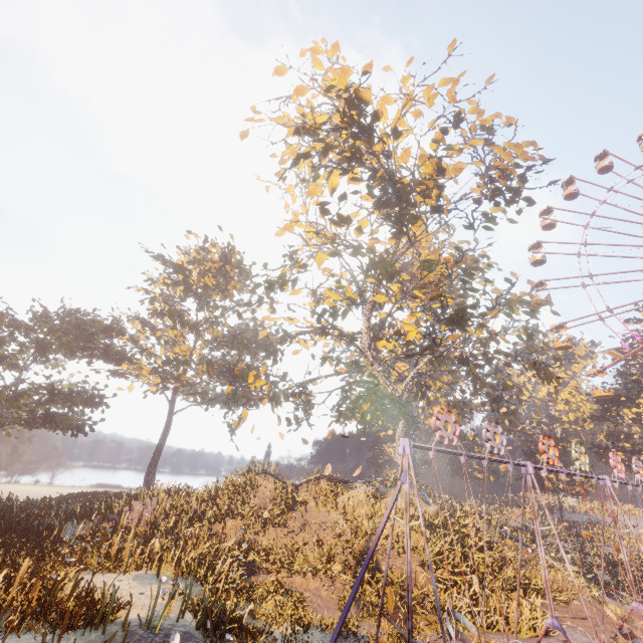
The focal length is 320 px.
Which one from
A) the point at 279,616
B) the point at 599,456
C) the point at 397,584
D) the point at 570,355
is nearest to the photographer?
the point at 279,616

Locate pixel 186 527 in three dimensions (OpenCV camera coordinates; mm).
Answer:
(-7552, 11539, 17969)

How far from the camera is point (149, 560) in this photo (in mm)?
12789

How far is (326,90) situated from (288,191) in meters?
9.40

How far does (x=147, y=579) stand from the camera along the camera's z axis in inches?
472

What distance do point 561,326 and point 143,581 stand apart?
133 ft

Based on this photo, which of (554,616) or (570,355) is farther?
(570,355)

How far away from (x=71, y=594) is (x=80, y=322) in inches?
1264

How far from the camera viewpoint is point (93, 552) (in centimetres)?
1277

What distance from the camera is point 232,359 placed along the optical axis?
152 feet

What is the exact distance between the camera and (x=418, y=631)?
11.9m

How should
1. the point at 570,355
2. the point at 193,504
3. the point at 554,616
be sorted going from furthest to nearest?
the point at 570,355, the point at 193,504, the point at 554,616

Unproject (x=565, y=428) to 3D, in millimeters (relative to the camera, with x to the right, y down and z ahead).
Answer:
(51910, 22798, 68500)

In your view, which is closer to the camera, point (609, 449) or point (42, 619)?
point (42, 619)

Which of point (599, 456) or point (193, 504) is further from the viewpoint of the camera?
point (599, 456)

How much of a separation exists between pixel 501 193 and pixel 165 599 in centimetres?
2398

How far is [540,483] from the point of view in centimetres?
4259

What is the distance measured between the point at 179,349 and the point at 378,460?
127ft

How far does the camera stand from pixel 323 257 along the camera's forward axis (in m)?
22.0

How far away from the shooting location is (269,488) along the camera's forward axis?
22.1 m

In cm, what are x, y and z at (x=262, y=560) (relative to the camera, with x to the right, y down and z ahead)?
(-312, 1268, 1708)

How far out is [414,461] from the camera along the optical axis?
28438mm

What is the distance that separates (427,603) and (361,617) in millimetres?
3217
